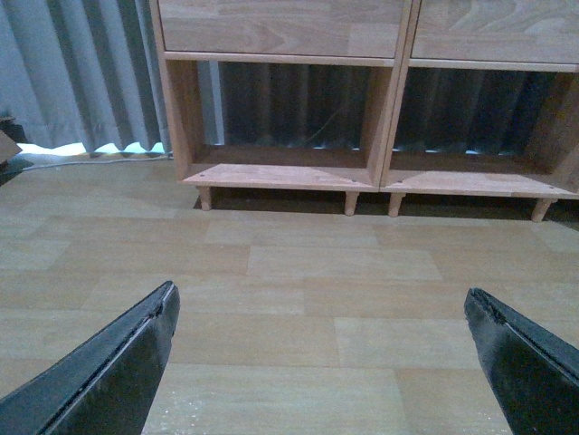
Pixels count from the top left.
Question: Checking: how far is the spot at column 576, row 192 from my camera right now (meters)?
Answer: 1.121 meters

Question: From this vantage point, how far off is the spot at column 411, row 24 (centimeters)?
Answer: 84.7 centimeters

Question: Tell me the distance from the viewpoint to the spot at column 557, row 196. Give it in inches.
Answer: 43.8 inches

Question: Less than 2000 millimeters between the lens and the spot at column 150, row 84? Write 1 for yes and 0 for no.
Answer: 1

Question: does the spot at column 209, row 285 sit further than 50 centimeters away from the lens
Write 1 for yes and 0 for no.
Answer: 1

